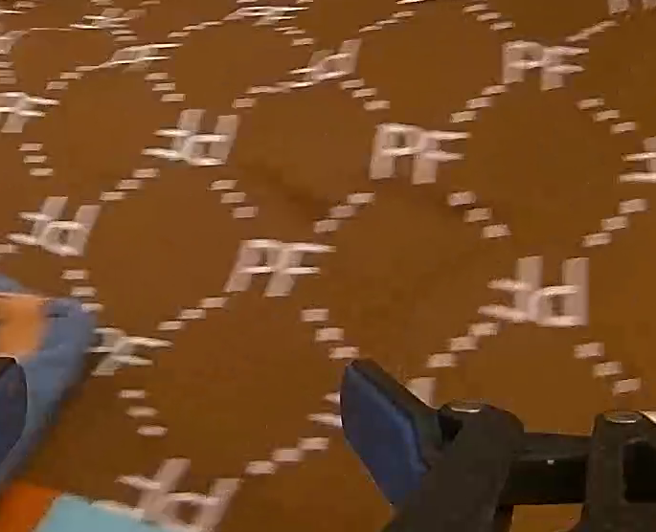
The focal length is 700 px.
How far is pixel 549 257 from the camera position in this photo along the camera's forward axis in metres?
0.241

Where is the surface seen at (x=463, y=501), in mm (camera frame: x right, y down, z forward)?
(16, 26, 76)

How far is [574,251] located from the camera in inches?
9.42

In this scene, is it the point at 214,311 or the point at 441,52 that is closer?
the point at 214,311

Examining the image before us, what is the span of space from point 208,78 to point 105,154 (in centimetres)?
6.0

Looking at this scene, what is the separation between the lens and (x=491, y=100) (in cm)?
27.7

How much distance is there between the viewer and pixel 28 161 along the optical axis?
0.304 metres

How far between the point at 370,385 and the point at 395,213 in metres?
0.147

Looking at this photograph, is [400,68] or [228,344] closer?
[228,344]

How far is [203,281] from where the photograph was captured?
0.268 m

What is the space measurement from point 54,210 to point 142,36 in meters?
0.121

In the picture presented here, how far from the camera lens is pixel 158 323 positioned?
26.0cm

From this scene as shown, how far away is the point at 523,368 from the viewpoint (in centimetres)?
22.2

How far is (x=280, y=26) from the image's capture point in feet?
1.146

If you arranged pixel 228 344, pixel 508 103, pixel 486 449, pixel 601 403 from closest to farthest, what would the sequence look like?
1. pixel 486 449
2. pixel 601 403
3. pixel 228 344
4. pixel 508 103

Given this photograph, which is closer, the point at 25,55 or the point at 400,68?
the point at 400,68

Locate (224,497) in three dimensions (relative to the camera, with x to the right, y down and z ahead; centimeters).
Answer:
(-2.7, 6.5, 19.4)

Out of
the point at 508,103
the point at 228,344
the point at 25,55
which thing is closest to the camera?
the point at 228,344

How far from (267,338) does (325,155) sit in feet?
0.256

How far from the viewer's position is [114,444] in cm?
21.0

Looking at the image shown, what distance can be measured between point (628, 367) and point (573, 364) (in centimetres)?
1.9

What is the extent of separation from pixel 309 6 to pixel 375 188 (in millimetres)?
142

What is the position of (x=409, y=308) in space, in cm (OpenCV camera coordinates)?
(2.8, 1.5, 24.4)
